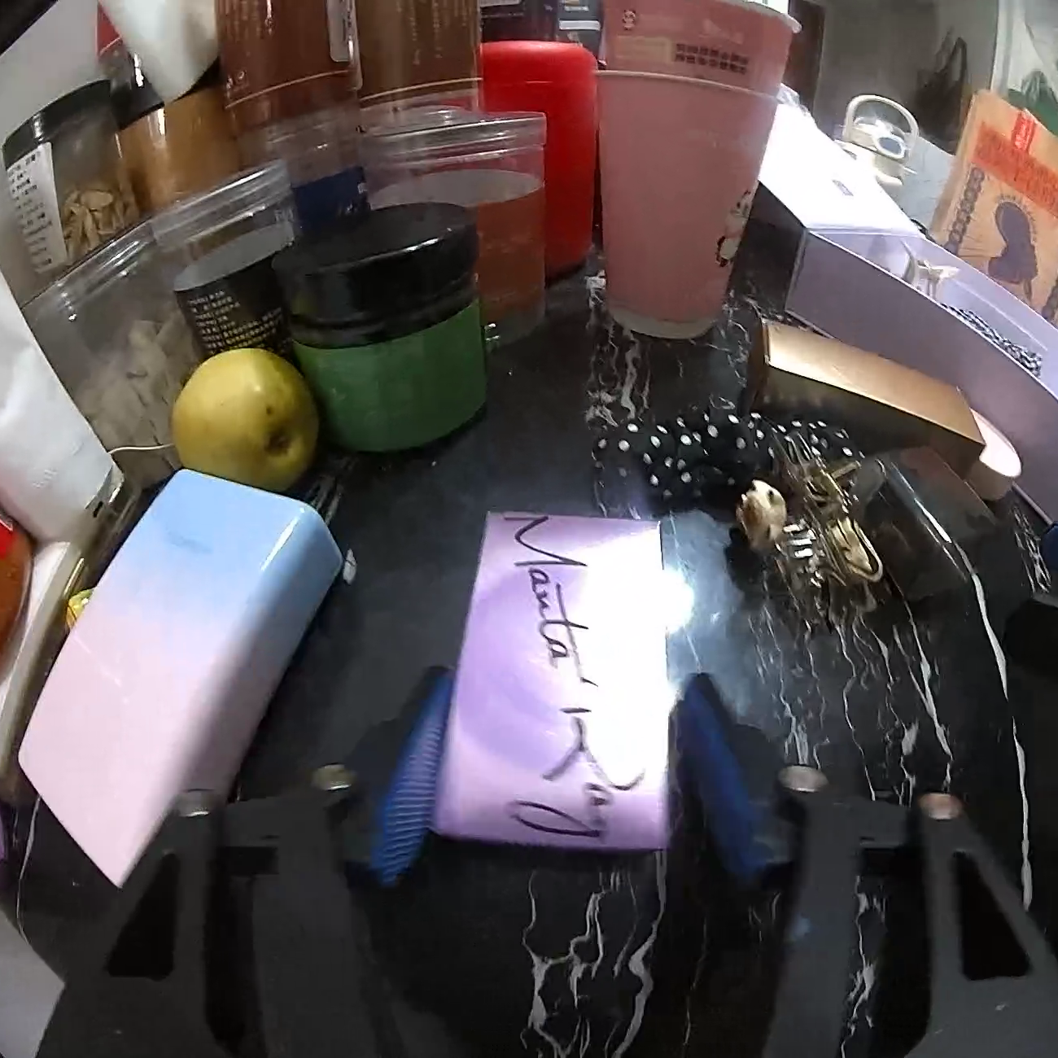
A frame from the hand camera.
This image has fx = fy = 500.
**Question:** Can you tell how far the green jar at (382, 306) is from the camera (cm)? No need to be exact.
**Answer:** 13 cm or so.

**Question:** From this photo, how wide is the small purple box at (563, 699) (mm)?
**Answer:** About 50 mm.

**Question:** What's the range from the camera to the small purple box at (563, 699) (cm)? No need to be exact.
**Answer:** Roughly 11 cm from the viewpoint.

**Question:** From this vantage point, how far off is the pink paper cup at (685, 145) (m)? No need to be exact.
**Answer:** Estimated at 0.15 m.

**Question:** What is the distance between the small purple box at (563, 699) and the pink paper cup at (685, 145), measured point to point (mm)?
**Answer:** It comes to 203 mm.

